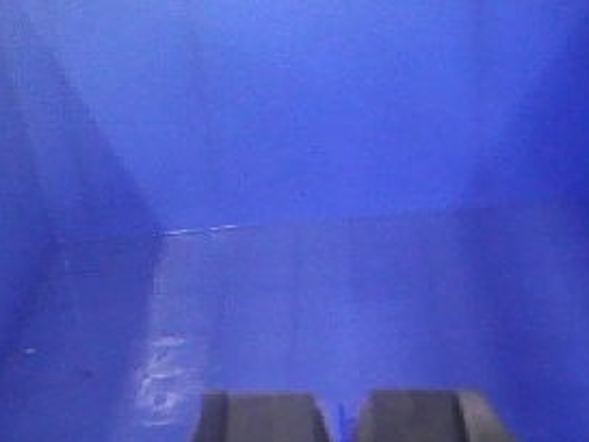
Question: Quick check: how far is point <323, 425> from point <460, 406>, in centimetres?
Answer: Around 1.4 cm.

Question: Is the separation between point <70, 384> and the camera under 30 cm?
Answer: no

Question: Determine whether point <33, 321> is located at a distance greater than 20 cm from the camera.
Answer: yes

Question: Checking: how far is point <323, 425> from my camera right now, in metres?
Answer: 0.106 m or so.

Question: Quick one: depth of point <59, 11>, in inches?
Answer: Somewhere near 19.9 in.

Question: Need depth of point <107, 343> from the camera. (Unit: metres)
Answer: About 0.478 m from the camera.

